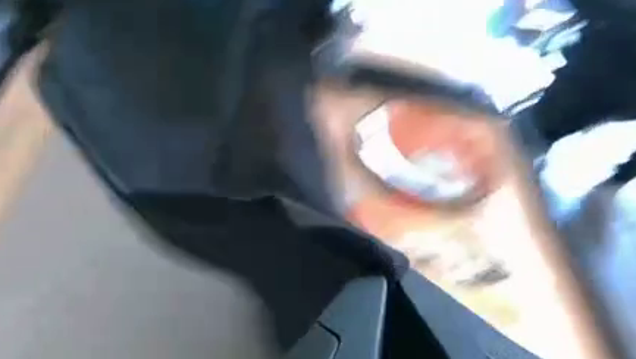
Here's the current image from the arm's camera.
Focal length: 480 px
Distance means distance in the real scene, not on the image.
How far would I have to move to get from the spot at (2,134) to the spot at (60,211) in a straight line?
Answer:
About 13.3 cm
Depth difference? the spot at (52,215) vs. the spot at (413,347).
Answer:
About 41.3 cm
I need to know if the spot at (2,134) is closer than 31 cm to the camera.
Answer:
No
Find the distance between the spot at (165,347) and the camera.
Answer:
About 42.5 cm
Tell me the distance from the viewpoint to the spot at (370,141).
Answer:
About 72.8 cm
